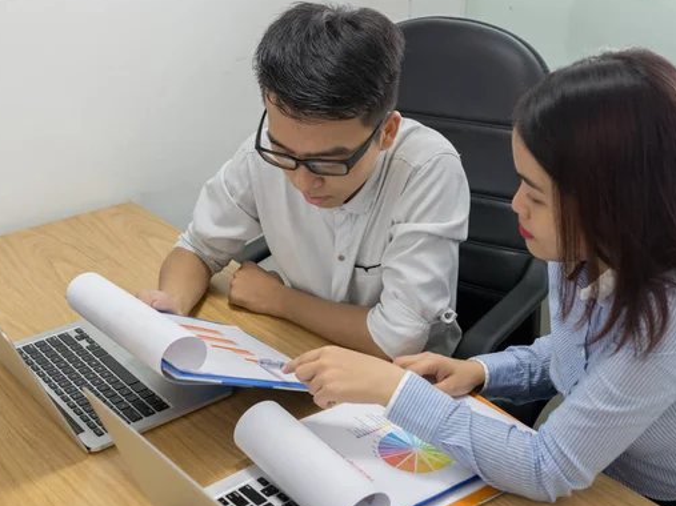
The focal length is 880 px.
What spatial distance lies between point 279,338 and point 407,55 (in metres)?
0.68

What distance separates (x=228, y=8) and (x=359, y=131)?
81 centimetres

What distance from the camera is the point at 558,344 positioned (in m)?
1.24

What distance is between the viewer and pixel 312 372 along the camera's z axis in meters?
1.14

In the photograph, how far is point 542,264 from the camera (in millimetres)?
1649

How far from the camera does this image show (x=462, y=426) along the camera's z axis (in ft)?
3.52

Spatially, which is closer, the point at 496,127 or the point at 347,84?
the point at 347,84

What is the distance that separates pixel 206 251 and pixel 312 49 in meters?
0.46

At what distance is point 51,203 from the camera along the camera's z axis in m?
1.86

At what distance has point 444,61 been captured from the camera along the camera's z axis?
1725 mm

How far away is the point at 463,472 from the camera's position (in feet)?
3.55

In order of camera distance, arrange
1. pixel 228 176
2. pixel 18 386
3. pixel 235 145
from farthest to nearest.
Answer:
1. pixel 235 145
2. pixel 228 176
3. pixel 18 386

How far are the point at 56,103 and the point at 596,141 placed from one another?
1188 millimetres

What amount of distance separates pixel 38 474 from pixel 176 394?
22cm

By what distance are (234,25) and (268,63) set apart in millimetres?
743

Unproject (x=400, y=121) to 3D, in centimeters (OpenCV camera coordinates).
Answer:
(10, -21, 142)

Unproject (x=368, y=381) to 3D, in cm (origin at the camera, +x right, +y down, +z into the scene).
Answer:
(4, 16, 112)

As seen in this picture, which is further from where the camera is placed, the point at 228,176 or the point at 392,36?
the point at 228,176

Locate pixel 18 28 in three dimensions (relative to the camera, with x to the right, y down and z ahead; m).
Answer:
(-0.61, -0.43, 1.68)

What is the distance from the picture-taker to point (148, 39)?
1858 mm

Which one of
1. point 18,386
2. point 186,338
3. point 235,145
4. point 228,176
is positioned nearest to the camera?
point 186,338

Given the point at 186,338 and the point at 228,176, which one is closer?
the point at 186,338

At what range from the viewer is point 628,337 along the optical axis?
3.33ft
